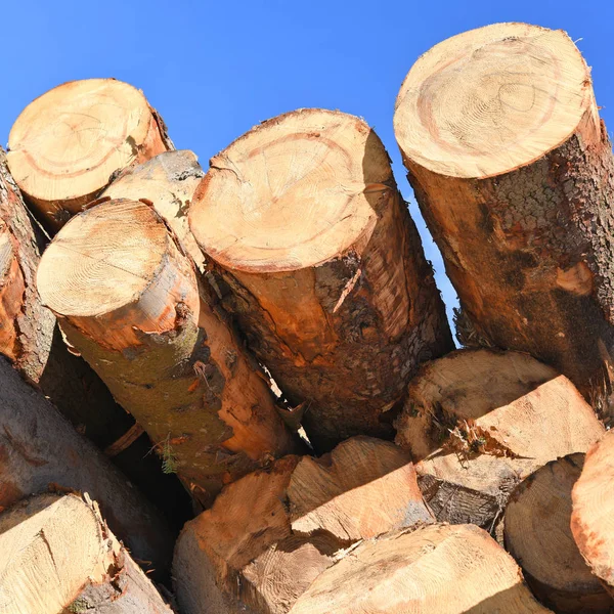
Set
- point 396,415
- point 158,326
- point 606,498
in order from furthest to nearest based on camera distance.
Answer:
point 396,415 > point 158,326 > point 606,498

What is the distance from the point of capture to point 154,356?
2799 millimetres

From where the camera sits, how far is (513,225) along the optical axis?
281 centimetres

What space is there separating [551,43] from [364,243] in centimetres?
97

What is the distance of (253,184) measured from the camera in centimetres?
303

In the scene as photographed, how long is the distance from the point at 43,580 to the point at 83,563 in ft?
0.47

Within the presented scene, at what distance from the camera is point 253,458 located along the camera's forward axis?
3244 mm

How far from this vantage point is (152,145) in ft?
13.1

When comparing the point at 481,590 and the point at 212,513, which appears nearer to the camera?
the point at 481,590

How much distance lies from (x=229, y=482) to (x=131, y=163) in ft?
4.95

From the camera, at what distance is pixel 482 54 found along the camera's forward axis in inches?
118

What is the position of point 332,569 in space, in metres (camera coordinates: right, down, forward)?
(0.08, 0.81, 2.64)

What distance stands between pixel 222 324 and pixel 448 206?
0.89 meters

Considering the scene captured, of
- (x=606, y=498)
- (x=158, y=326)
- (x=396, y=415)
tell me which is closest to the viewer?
(x=606, y=498)

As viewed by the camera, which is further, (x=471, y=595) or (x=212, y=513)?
(x=212, y=513)

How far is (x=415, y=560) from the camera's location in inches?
97.7

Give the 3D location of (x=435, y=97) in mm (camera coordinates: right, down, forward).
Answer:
(442, -720, 2932)

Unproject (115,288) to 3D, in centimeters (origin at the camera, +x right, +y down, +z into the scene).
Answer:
(-61, -6, 273)

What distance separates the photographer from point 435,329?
10.9 ft

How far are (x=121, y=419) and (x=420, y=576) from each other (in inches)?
71.5

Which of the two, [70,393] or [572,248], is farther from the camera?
[70,393]

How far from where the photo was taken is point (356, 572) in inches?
101

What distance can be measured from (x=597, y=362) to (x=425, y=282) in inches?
28.0
